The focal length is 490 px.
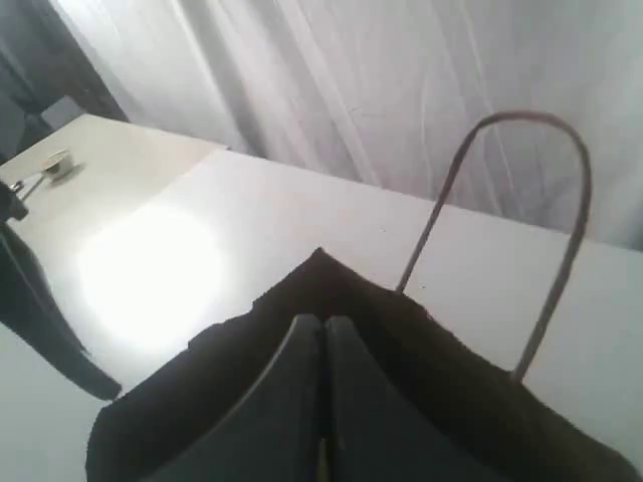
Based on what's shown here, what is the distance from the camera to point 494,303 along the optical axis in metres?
0.549

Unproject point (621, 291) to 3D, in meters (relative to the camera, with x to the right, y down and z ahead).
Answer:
(0.300, 0.072, 0.498)

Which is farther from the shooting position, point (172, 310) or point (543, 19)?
point (172, 310)

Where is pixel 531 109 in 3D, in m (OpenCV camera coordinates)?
(0.259, -0.134, 0.610)

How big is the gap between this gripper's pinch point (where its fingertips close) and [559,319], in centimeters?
45.8

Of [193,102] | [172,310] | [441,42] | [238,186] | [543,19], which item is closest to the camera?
[543,19]

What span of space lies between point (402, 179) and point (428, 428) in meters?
0.853

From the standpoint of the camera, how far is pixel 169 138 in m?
1.575

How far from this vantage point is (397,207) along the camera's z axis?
0.767 metres

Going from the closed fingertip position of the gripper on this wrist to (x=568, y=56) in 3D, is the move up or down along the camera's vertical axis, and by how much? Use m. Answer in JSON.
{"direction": "up", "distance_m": 0.205}

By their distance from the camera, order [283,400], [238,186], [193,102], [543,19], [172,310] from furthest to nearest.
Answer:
1. [193,102]
2. [238,186]
3. [172,310]
4. [543,19]
5. [283,400]

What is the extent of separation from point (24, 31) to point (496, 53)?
2.451 metres

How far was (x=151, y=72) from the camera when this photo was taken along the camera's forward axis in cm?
149.5

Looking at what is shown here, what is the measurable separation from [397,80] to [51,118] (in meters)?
2.295

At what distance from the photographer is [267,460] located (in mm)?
63

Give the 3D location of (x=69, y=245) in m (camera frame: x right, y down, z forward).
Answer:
(-0.610, 0.063, 1.217)

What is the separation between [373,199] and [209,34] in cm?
56.6

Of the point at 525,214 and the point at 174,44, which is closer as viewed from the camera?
the point at 525,214

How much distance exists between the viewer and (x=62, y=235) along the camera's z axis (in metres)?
1.294

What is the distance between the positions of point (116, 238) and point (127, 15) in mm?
638

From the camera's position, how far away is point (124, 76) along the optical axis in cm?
172.4

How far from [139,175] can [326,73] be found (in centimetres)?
75.9

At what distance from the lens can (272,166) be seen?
3.558 feet

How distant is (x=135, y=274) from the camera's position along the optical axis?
0.958 metres

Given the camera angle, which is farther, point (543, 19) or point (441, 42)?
point (441, 42)

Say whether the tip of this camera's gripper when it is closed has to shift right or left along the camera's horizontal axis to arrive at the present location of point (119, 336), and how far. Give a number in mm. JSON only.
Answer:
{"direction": "left", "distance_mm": 328}

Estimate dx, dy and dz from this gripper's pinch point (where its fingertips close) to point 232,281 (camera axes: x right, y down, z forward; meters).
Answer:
(-0.141, 0.068, 0.680)
